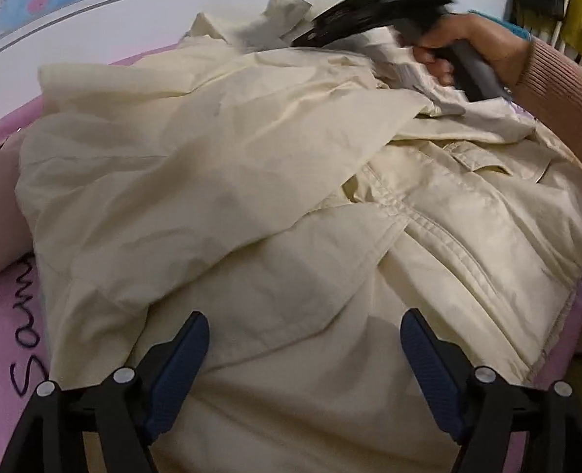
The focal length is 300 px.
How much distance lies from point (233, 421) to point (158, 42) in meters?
0.45

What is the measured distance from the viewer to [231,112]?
185 millimetres

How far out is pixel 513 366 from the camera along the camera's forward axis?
10.5 cm

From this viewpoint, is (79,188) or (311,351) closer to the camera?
(311,351)

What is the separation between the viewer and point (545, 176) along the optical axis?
200mm

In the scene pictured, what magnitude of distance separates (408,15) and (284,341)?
0.891 ft

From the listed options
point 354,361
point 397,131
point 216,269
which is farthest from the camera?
point 397,131

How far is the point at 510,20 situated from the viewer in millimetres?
728

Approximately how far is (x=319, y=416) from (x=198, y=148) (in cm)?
15.1

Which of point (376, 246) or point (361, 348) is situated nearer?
point (361, 348)

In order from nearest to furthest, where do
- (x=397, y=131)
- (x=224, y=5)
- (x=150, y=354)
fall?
(x=150, y=354)
(x=397, y=131)
(x=224, y=5)

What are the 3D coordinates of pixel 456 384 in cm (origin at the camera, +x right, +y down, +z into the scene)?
(4.6, 4.1, 6.6)

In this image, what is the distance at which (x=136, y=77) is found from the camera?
0.653ft

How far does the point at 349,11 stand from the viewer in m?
0.21

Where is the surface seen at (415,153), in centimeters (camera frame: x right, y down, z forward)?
(10.2, -6.8, 22.2)

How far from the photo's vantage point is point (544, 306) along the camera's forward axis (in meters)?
0.13

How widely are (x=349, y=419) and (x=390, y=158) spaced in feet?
0.60

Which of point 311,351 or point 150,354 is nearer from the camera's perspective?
point 150,354

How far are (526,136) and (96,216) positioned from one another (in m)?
0.39

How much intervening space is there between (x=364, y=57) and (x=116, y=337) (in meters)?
0.32

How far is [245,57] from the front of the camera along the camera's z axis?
9.64 inches

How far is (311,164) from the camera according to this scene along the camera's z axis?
17.1 centimetres

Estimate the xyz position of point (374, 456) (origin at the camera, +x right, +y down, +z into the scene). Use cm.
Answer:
(3.2, 8.6, 8.9)
